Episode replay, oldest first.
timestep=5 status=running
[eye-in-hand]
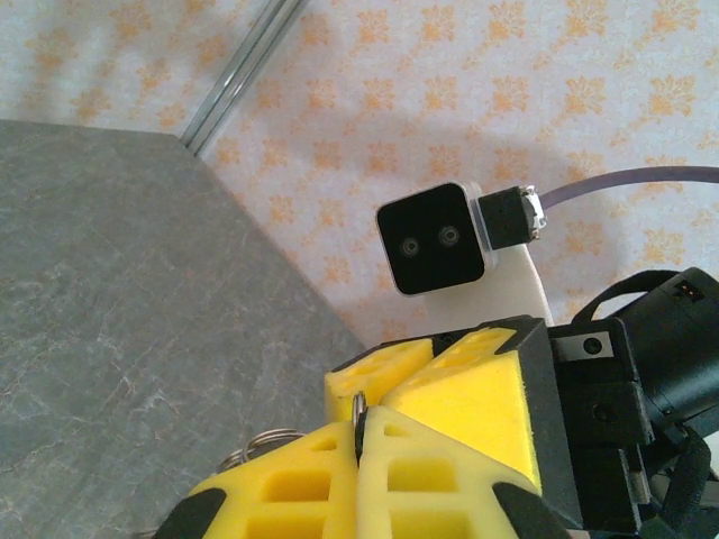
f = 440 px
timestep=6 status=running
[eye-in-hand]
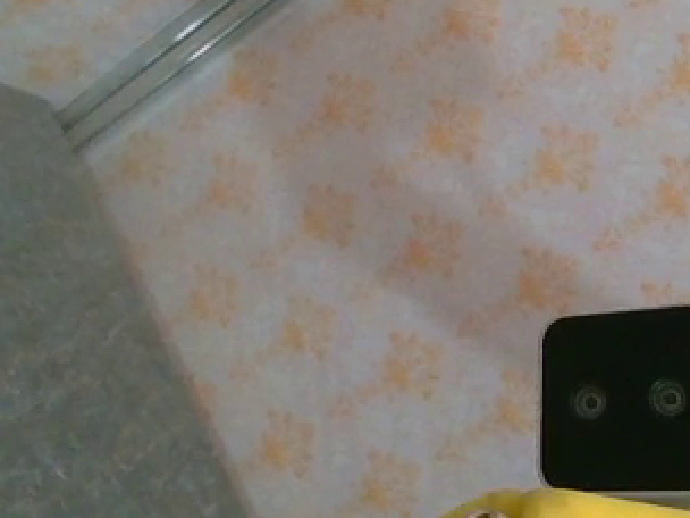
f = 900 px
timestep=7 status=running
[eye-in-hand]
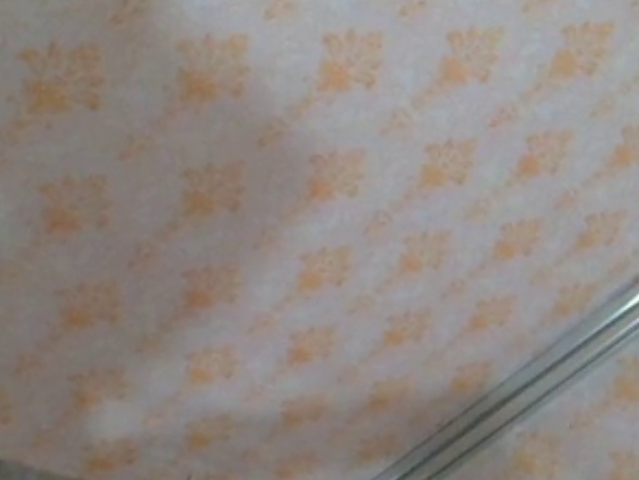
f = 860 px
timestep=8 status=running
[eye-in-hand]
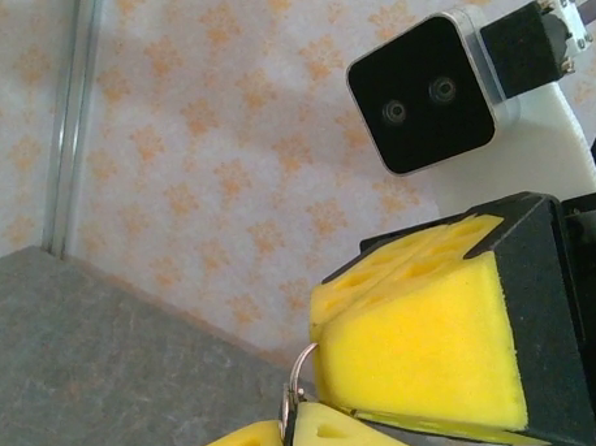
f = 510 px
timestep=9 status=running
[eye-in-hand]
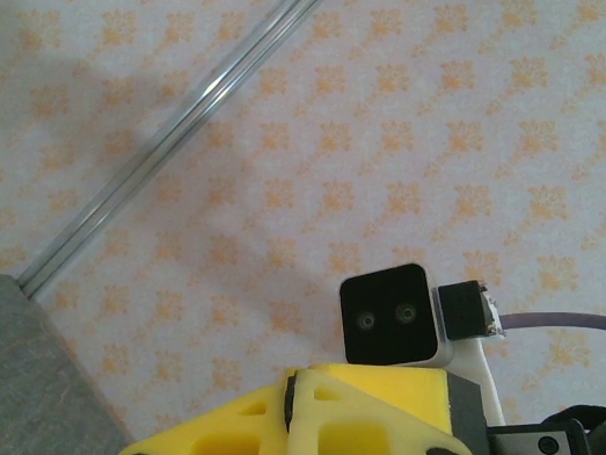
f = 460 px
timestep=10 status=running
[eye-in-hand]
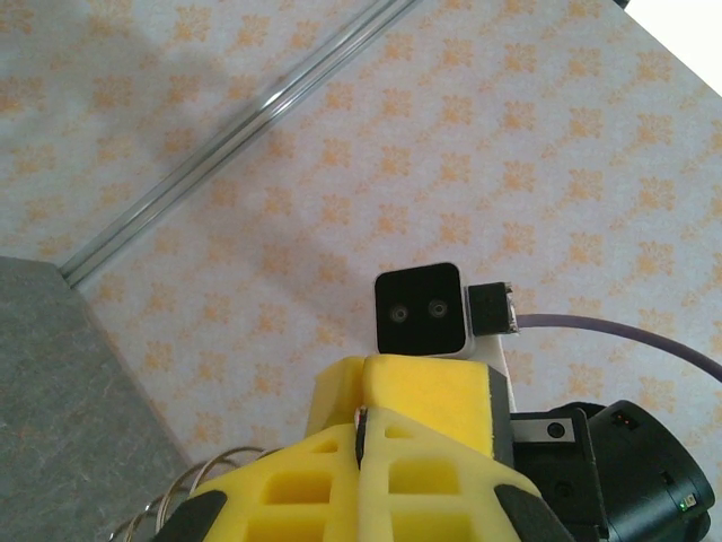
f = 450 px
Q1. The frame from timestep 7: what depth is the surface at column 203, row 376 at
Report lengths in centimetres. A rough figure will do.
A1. 71

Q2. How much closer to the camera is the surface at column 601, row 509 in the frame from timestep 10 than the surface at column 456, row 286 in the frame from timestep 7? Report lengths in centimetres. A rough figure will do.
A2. 65

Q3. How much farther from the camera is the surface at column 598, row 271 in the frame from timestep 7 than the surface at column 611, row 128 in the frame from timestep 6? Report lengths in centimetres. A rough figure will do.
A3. 22

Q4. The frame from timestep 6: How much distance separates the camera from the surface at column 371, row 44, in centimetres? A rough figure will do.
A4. 74

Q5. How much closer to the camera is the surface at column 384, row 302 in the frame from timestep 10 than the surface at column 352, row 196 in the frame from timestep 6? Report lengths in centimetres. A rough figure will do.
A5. 52

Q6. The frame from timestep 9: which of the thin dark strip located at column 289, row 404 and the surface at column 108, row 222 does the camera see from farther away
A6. surface at column 108, row 222

